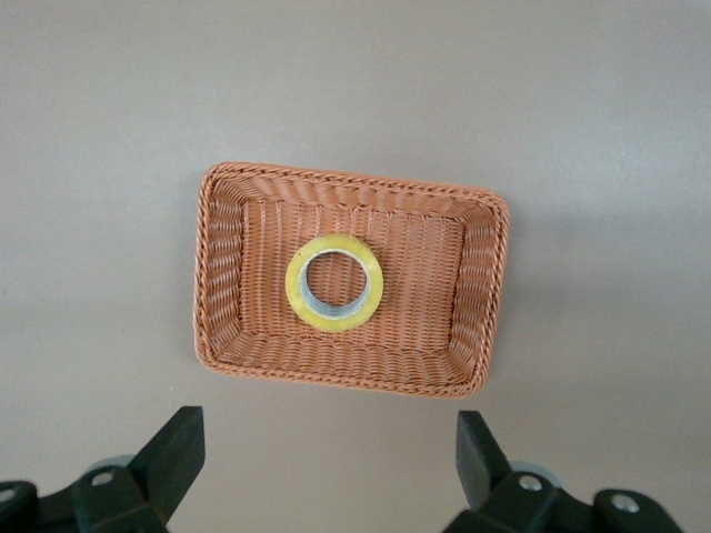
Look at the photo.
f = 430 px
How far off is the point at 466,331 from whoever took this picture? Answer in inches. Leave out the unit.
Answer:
21
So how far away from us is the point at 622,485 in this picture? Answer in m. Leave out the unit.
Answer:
0.59
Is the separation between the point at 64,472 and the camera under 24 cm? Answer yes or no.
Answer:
no
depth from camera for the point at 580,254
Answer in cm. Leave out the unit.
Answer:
54
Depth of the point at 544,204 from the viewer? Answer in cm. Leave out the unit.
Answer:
53
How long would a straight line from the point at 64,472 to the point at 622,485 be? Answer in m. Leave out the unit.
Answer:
0.77
